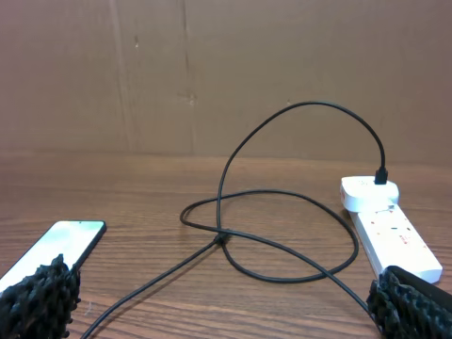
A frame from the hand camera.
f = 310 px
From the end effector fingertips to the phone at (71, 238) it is 0.369 metres.
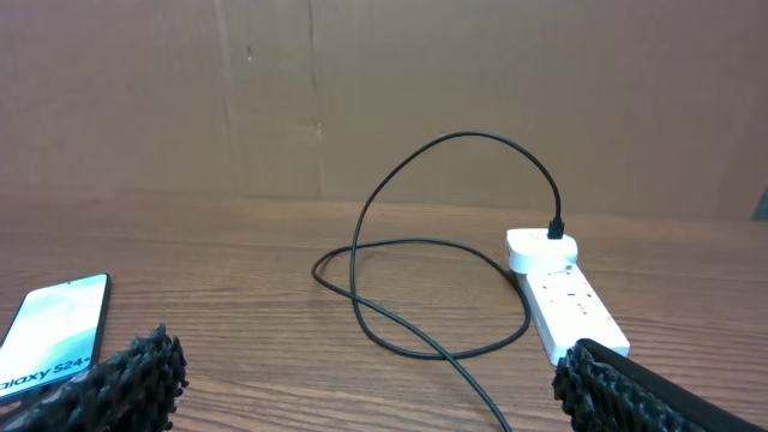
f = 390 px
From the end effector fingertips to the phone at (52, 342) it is 0.390 metres.
